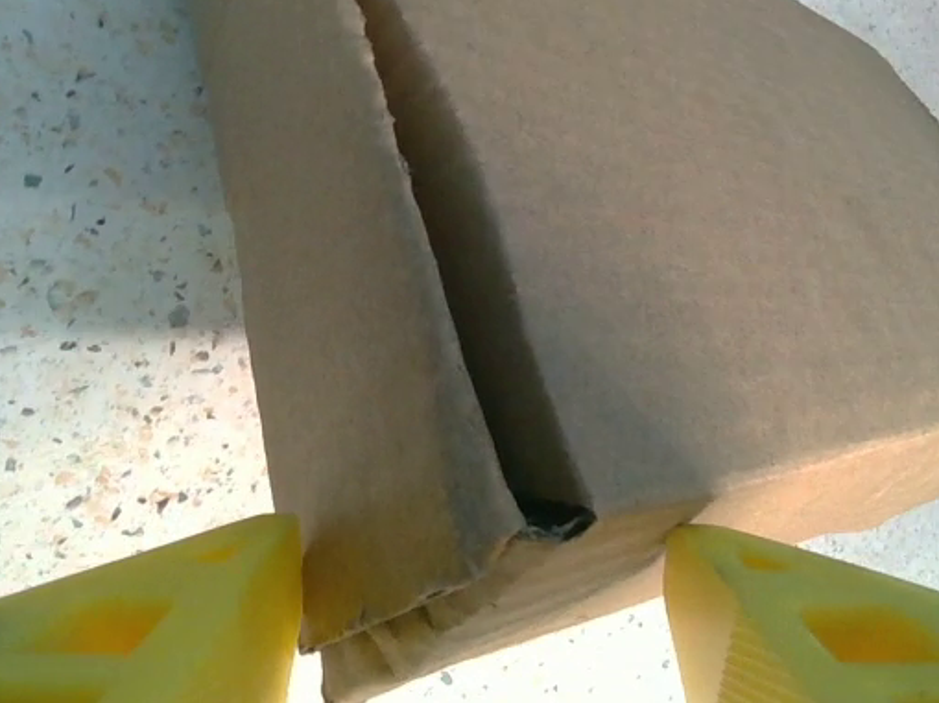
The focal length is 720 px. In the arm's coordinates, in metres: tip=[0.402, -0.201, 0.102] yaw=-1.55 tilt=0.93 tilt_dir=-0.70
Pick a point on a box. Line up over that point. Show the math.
Box: at (618, 257)
Going straight down, the gripper lands at: (487, 556)
Error right in the image ≈ 0.012 m
Error up in the image ≈ 0.039 m
Image right, in the arm's axes = (cos(yaw), sin(yaw)) = (cos(-1.55), sin(-1.55)) = (0.021, -1.000)
Image up, in the arm's axes = (-sin(yaw), cos(yaw)) = (1.000, 0.021)
Move = error right × image right + error up × image up = 0.012 × (0.021, -1.000) + 0.039 × (1.000, 0.021) = (0.039, -0.011) m
Target = tip + move = (0.402, -0.201) + (0.039, -0.011) = (0.441, -0.212) m
Length of the move = √(0.039² + (-0.011)²) = 0.041 m
Lined up before moving (within 0.02 m)? 0.041 ≥ 0.02, so no
